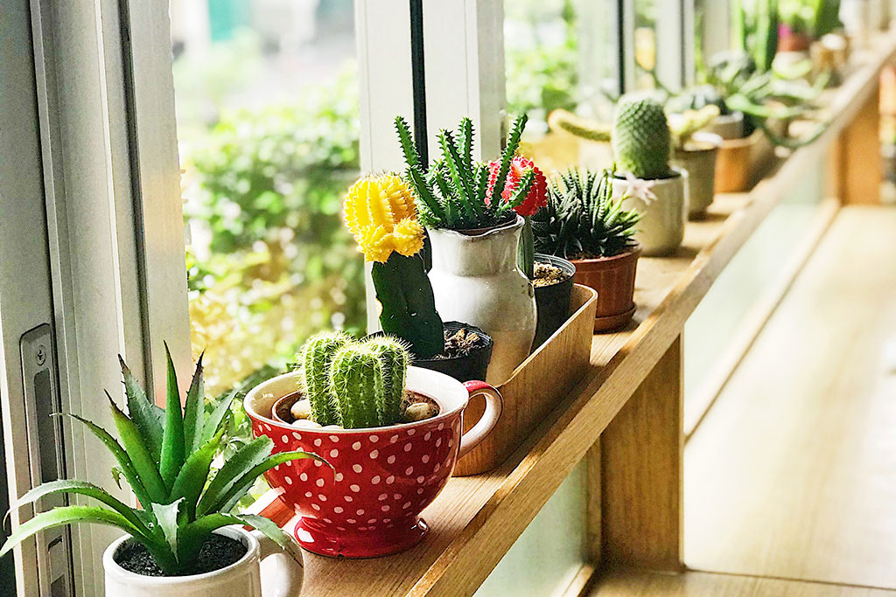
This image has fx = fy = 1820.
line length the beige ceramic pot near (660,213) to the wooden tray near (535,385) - 0.52 m.
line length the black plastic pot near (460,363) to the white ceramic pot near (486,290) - 0.09 m.
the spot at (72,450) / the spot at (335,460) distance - 0.19 m.
